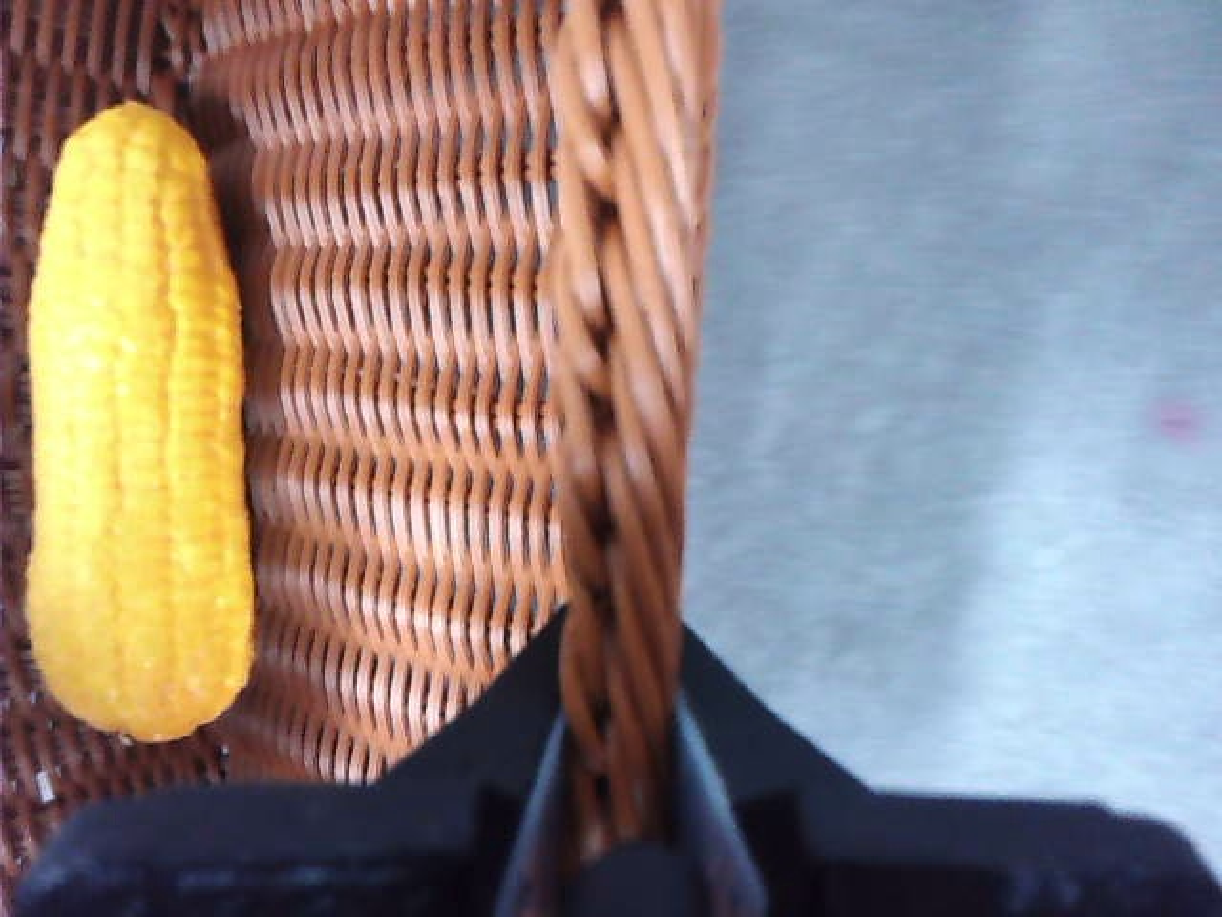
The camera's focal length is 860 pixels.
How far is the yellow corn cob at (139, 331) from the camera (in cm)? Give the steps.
Actual size ≈ 14.4 cm
Endpoints: (139, 106), (139, 738)
Apparent size = 738 - 106 = 632 px
Depth = focal length × actual size / apparent size = 860 × 14.4 / 632 = 19.6 cm
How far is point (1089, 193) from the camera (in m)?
0.21
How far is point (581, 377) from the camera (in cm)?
8.8
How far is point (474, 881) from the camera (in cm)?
5.4
